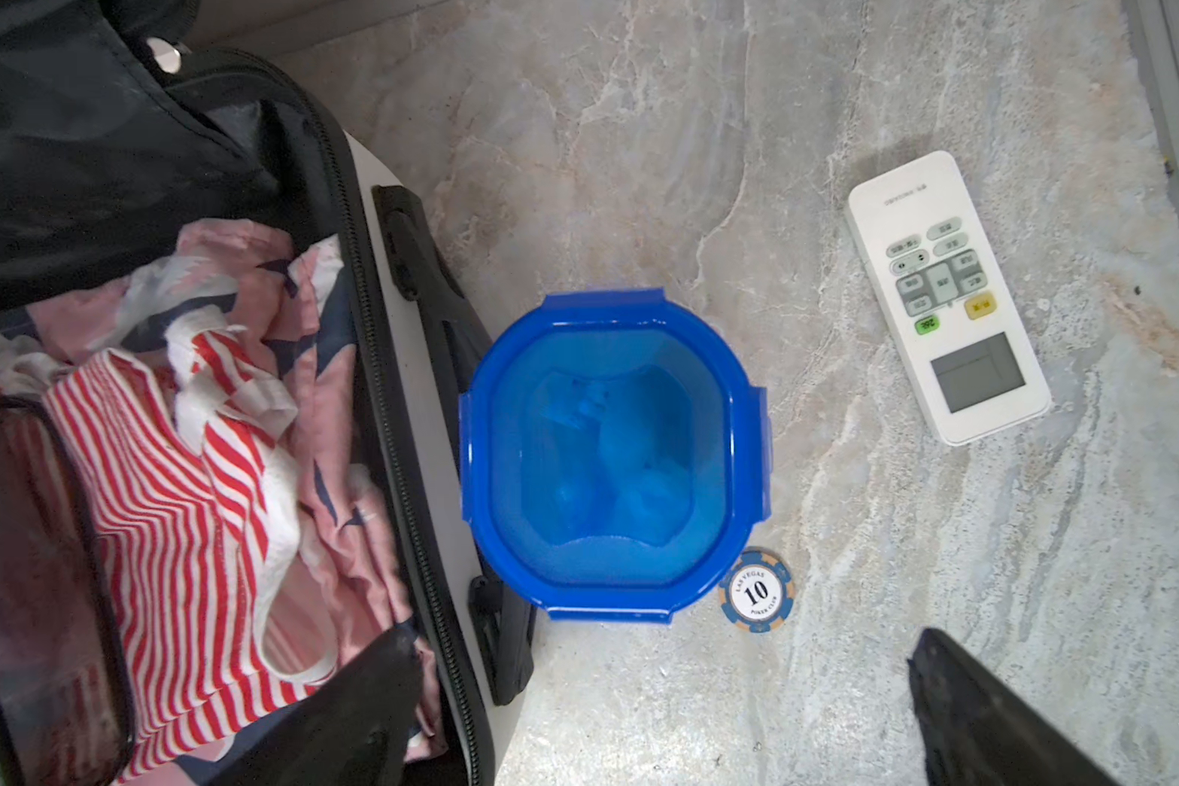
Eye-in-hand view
In a 1x2 grid whose cells are indexed by decreasing x, which cell contains the pink shark-print cloth located at x=229, y=269, column 1 or column 0?
Column 1
Should the camera swing right or left to carry the pink shark-print cloth located at x=229, y=269 away from the centre of the view?
Right
